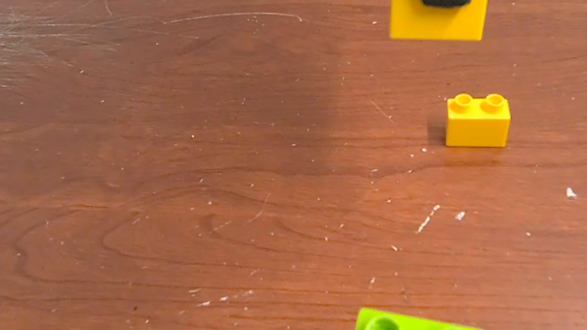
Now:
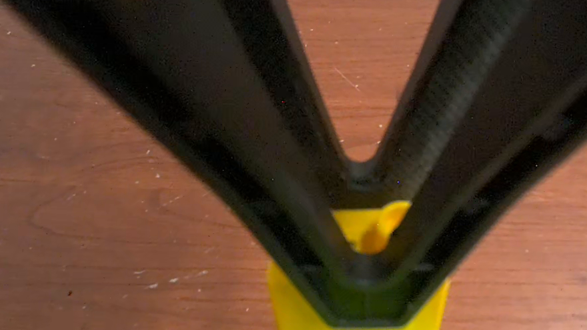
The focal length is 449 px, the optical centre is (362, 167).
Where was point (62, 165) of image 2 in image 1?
[128, 193]
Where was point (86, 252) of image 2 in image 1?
[149, 271]
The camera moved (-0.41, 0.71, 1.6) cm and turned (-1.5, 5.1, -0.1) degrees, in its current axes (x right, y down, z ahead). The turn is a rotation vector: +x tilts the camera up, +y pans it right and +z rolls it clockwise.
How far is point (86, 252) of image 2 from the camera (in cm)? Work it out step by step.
Same point in image 1: (149, 271)
Lens distortion: small, but non-square pixels can throw off triangulation
Depth ≈ 17.8 cm
